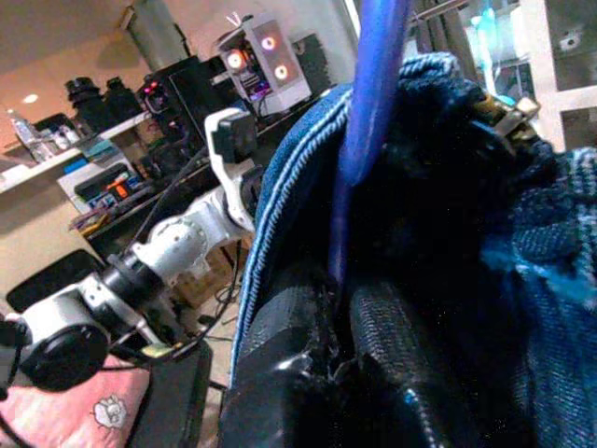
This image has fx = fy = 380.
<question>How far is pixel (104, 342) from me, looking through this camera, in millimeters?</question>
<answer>about 337 mm</answer>
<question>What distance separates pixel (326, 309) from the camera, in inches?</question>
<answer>about 2.7 in</answer>
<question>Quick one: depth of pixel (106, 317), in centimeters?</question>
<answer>about 34.5 cm</answer>
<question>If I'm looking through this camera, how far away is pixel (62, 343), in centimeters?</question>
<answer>about 31.1 cm</answer>
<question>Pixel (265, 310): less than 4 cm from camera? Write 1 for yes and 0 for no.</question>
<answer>0</answer>
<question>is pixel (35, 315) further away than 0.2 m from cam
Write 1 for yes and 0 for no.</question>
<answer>1</answer>
